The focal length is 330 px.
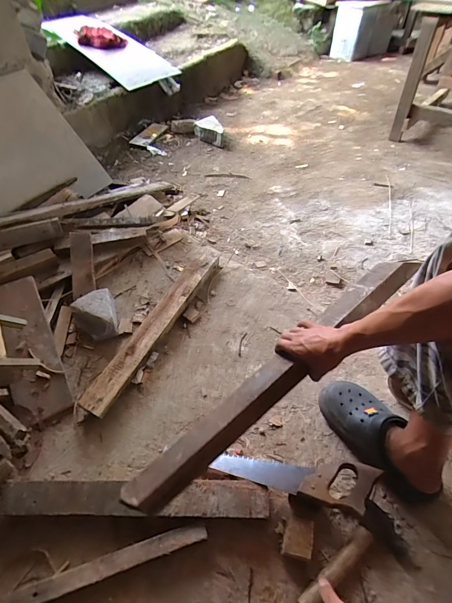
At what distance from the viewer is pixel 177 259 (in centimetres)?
111.2

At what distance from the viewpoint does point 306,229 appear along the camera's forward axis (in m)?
1.300

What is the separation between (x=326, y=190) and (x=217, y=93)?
122.2 centimetres

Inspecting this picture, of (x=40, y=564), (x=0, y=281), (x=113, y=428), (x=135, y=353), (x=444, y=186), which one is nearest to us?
(x=40, y=564)

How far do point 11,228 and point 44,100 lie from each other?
0.574 meters

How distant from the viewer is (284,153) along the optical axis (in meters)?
1.744

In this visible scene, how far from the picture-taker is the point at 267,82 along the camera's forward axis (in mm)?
2304

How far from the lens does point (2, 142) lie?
121.2cm

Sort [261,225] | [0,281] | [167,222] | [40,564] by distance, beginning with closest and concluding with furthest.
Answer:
1. [40,564]
2. [0,281]
3. [167,222]
4. [261,225]

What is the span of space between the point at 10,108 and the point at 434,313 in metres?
1.462

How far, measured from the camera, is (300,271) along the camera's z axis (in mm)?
1133

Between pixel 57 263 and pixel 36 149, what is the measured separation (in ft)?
1.929

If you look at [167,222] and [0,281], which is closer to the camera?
[0,281]

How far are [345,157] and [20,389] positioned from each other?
5.906ft

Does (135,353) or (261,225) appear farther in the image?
(261,225)

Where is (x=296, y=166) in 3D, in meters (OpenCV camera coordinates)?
(0.357, -0.681, 1.668)

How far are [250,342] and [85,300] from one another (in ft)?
1.524

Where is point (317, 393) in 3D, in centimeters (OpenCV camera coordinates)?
(22.0, 22.2, 79.9)

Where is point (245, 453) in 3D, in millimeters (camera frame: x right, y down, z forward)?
(41, 326, 708)

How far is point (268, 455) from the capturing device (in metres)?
0.707

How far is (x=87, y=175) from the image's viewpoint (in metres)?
1.422

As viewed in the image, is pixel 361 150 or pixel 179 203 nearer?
pixel 179 203

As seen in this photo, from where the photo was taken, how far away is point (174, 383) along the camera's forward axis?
2.700 ft
